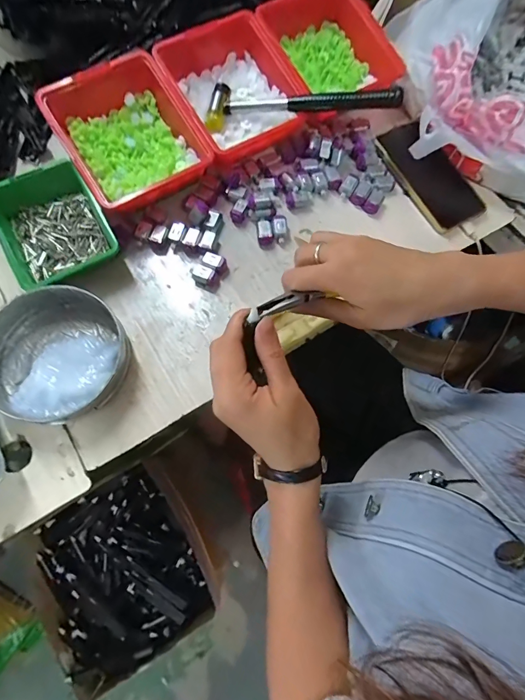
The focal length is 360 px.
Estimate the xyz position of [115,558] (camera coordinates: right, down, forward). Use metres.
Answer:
(-0.259, 0.368, 0.634)

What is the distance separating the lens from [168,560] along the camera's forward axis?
65.4cm

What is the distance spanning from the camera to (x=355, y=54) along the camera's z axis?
53.1 cm

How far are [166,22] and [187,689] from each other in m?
1.358

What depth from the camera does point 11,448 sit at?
0.377 meters

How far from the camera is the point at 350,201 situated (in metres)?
0.477

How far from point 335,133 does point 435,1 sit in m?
0.206

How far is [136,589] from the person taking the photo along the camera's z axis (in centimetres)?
62.9

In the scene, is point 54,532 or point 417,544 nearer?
point 417,544

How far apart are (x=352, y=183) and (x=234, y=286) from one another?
20.8cm

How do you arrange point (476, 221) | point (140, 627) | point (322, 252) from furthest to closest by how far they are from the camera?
point (140, 627) > point (476, 221) > point (322, 252)

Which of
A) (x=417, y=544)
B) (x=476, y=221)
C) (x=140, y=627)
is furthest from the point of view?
(x=140, y=627)

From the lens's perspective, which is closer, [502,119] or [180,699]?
[502,119]

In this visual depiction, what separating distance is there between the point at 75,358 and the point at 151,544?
0.439 metres

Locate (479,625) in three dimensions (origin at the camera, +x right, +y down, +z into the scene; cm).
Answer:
(10.2, 13.0, 16.7)

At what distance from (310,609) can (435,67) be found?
600 millimetres

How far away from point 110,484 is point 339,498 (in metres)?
0.524

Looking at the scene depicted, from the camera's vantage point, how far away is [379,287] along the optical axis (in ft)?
0.892

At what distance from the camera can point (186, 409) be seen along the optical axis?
388mm

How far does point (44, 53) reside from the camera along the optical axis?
0.498 m

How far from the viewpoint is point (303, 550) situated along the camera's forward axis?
28.5cm

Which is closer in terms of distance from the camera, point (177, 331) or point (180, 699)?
point (177, 331)

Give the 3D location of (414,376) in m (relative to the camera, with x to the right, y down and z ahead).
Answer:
(0.211, 0.037, 0.499)
